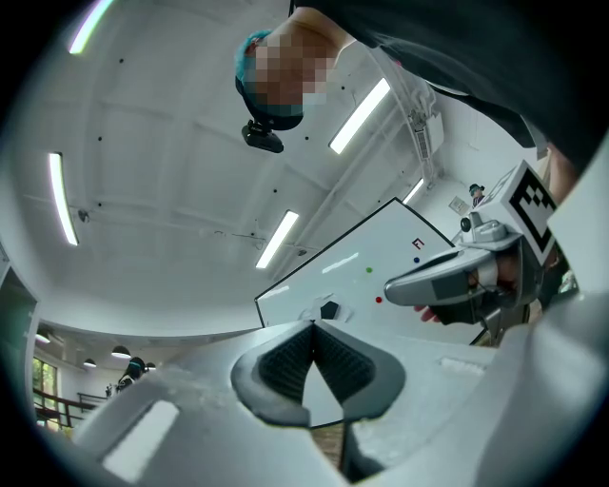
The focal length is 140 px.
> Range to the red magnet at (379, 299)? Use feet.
2.1 feet.
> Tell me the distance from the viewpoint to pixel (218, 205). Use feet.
7.5 feet.
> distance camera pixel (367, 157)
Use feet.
8.0 feet.
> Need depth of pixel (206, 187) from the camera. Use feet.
6.6 feet.
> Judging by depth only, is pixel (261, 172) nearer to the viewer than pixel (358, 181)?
Yes.
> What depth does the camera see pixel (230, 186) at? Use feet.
7.2 feet.
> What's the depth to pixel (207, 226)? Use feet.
8.0 feet.
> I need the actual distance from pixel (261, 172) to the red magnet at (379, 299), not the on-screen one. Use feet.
8.1 feet.
